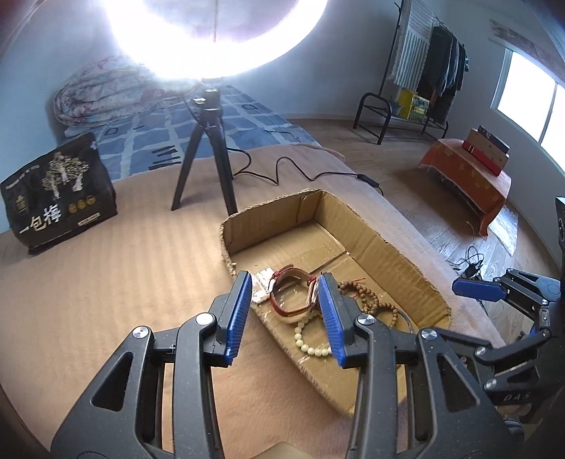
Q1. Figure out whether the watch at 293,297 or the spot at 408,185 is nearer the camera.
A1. watch at 293,297

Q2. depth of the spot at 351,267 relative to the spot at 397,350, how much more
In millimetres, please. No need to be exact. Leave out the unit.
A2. 230

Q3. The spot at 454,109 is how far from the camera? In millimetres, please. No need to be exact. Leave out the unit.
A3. 1864

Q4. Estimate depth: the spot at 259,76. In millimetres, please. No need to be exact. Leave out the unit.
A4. 1328

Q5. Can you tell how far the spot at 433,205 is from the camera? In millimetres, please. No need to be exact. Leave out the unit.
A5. 1089

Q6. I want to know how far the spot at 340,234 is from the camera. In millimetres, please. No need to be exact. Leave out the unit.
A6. 313

